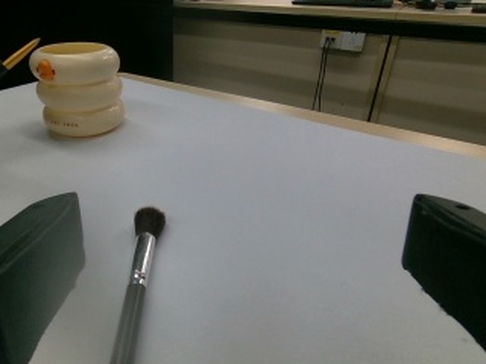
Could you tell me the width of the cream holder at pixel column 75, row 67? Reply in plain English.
That'd be about 0.098 m.
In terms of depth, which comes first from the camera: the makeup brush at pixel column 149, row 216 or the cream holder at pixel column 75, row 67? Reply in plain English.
The makeup brush.
